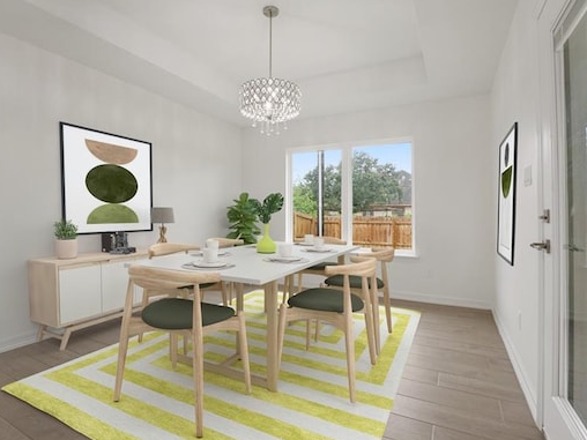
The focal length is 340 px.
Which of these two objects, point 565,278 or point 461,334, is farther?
point 461,334

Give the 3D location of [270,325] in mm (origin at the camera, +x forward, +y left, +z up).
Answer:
(2004, 136, -635)

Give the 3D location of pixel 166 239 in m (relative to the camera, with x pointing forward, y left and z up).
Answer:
(4.13, 1.56, -0.25)

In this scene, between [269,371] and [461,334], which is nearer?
[269,371]

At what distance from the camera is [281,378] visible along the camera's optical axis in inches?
85.7

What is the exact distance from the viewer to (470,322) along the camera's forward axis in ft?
11.1

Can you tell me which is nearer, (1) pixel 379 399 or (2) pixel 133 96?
(1) pixel 379 399

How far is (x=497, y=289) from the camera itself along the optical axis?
3487 mm

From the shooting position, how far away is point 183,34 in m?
3.29

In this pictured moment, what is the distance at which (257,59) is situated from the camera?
3.81m

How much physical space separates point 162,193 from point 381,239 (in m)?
2.95

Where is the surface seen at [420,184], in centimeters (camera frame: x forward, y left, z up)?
(434, -163, 46)

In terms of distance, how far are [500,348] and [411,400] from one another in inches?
49.3

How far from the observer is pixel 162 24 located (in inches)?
124

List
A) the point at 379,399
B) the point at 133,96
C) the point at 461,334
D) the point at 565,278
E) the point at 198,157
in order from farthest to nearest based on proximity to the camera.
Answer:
the point at 198,157 → the point at 133,96 → the point at 461,334 → the point at 379,399 → the point at 565,278

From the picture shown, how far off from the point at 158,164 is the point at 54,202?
128 centimetres

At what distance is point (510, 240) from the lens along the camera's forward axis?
105 inches

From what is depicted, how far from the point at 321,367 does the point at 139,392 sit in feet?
3.87

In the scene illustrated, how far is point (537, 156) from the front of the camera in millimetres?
1766

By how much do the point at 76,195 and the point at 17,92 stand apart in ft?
3.08

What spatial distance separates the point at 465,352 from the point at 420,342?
0.35 metres

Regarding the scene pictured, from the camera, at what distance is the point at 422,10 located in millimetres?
2471

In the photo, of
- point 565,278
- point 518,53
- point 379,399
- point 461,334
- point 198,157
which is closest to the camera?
point 565,278
